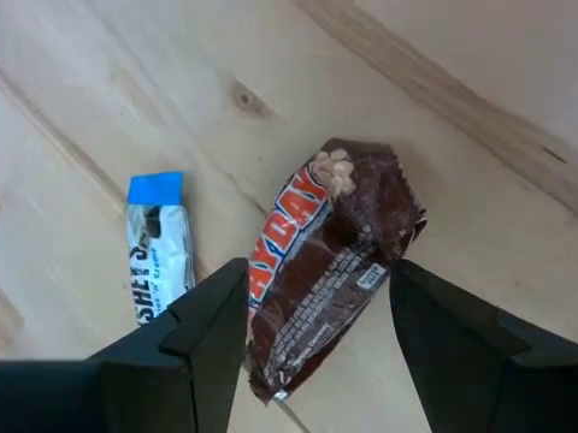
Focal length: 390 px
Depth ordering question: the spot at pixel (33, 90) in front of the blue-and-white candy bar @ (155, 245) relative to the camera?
no

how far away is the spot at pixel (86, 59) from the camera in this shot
about 17 centimeters

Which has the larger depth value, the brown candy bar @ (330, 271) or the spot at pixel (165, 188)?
the spot at pixel (165, 188)

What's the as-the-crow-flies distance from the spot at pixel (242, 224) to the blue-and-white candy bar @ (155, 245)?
about 4 centimeters

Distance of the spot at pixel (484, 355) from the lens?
about 7 centimeters

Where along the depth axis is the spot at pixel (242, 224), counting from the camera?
about 15 centimeters

